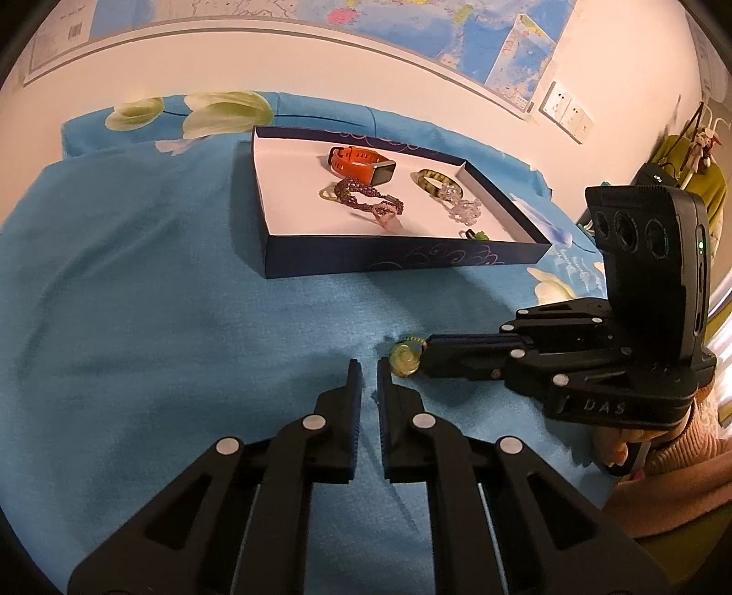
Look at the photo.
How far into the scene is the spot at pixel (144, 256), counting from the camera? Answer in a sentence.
From the viewpoint of this photo, the spot at pixel (144, 256) is 13.2 cm away.
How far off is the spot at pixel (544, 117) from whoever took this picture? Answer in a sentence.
Looking through the camera, the spot at pixel (544, 117) is about 44.8 cm away.
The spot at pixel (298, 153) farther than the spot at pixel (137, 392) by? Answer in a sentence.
The depth gap between the spot at pixel (137, 392) and the farther spot at pixel (298, 153) is 18.0 cm.
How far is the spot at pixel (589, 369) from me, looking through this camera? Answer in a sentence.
The distance between the lens and the spot at pixel (589, 369) is 9.1 cm.
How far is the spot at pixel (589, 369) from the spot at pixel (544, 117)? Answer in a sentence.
Between the spot at pixel (589, 369) and the spot at pixel (544, 117), the distance is 63.6 cm.
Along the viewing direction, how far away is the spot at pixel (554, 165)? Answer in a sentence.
From the viewpoint of this photo, the spot at pixel (554, 165) is 58.4 cm away.
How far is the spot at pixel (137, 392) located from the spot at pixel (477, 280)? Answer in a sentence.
The distance of the spot at pixel (137, 392) from the spot at pixel (477, 280) is about 24.3 cm.
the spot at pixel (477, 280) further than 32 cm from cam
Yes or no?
No
